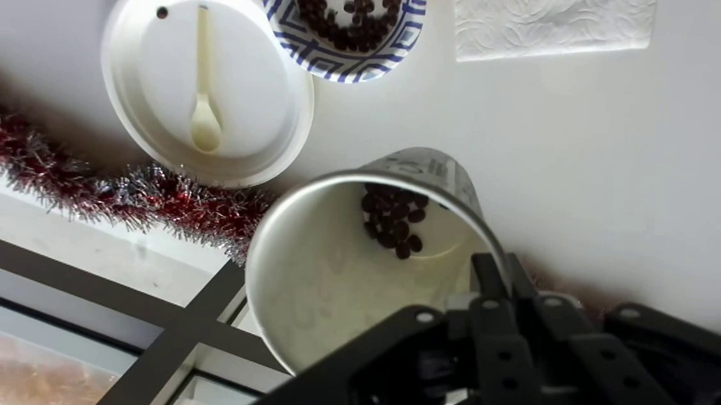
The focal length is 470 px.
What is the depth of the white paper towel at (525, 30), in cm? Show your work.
Physical span ≈ 18.2 cm
Edge pixels: (456, 30), (651, 30)
Span in the image = 651 - 456 = 195 px
Distance from the camera = focal length * physical span / span in the image = 470 * 18.2 / 195 = 43.9 cm
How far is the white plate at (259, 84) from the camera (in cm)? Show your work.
Physical span ≈ 22.2 cm
Edge pixels: (108, 93), (313, 93)
Span in the image = 313 - 108 = 205 px
Distance from the camera = focal length * physical span / span in the image = 470 * 22.2 / 205 = 50.9 cm
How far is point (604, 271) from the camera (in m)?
0.562
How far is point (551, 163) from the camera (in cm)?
50.7
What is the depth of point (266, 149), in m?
0.529
